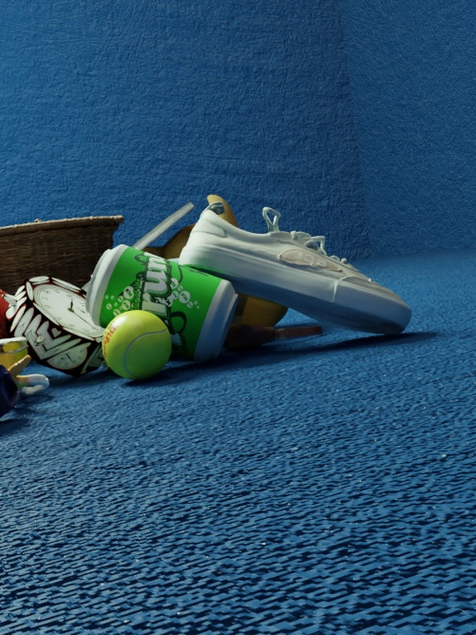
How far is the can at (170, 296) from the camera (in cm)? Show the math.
Endpoints: (91, 276), (229, 328)
Actual size ≈ 14.9 cm
Apparent size = √((229 − 91)² + (328 − 276)²) = 147 px
Focal length ≈ 870 px
Depth = focal length × actual size / apparent size = 870 × 14.9 / 147 = 88.2 cm
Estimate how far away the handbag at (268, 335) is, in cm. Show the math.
Endpoints: (227, 333), (322, 333)
Actual size ≈ 10.6 cm
Apparent size = 322 − 227 = 95 px
Depth = focal length × actual size / apparent size = 870 × 10.6 / 95 = 97.1 cm
